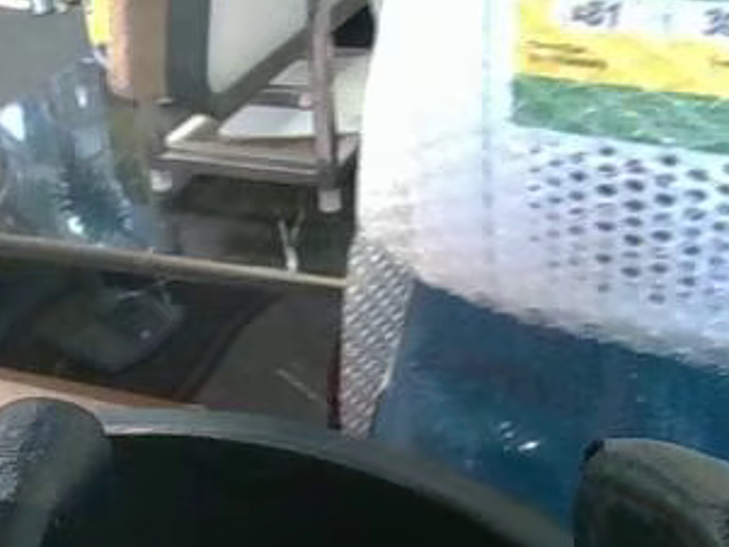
What's the z-distance of the spot at pixel (478, 71) from the camera?
(a) 27.7 cm
(b) 13.8 cm
(a)
How far is the spot at pixel (398, 298) from where the picture was taken?
(a) 76.0 cm
(b) 9.5 cm
(c) 19.0 cm
(d) 37.9 cm
(d)
Estimate the distance from the camera to the spot at pixel (669, 342).
(a) 42.1 cm
(b) 29.6 cm
(b)
The spot at pixel (303, 221) is how far from the camera?
(a) 52.6 cm
(b) 24.7 cm
(a)
How far from the camera would you say the spot at pixel (456, 330) is?
(a) 34.7 cm
(b) 67.3 cm
(a)
Can you see whether the spot at pixel (454, 22) or the spot at pixel (228, 204) is farther from the camera?
(a) the spot at pixel (228, 204)
(b) the spot at pixel (454, 22)
(a)
